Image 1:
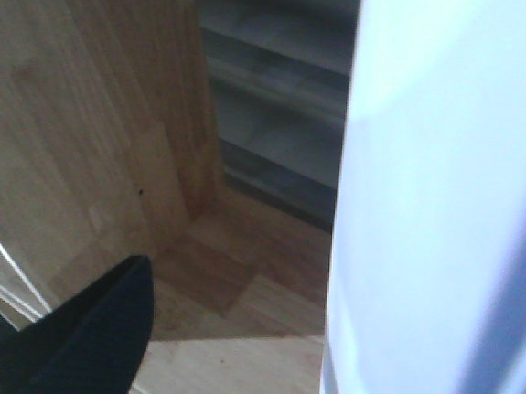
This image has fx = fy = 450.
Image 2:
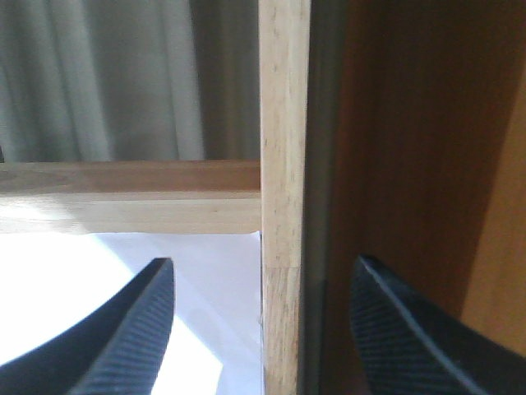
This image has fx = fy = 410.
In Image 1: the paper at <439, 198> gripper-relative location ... right by 23 millimetres, up by 41 millimetres, back by 35 millimetres
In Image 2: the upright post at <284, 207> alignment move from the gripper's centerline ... right by 7 millimetres, up by 19 millimetres
